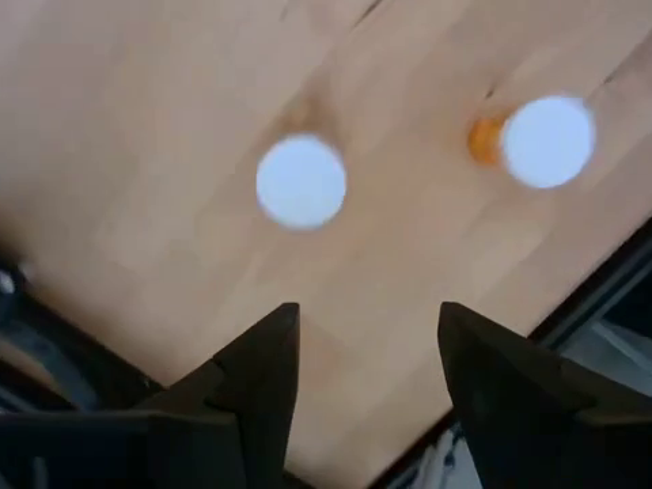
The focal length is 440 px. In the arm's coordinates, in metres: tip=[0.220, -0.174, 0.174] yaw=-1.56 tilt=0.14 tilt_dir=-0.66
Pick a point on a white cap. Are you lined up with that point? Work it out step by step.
White cap: pixel (549, 131)
Where the gripper would land: (317, 211)
Error right in the image ~ 0.111 m
Error up in the image ~ 0.050 m
Image right, in the arm's axes = (cos(yaw), sin(yaw)) = (cos(-1.56), sin(-1.56)) = (0.011, -1.000)
Image up, in the arm's axes = (-sin(yaw), cos(yaw)) = (1.000, 0.011)
Move = error right * image right + error up * image up = 0.111 * (0.011, -1.000) + 0.050 * (1.000, 0.011) = (0.051, -0.110) m
Target = tip + move = (0.220, -0.174) + (0.051, -0.110) = (0.271, -0.284) m
Length of the move = sqrt(0.051**2 + (-0.110)**2) = 0.121 m
Lined up (within 0.02 m)? 0.121 >= 0.02, so no
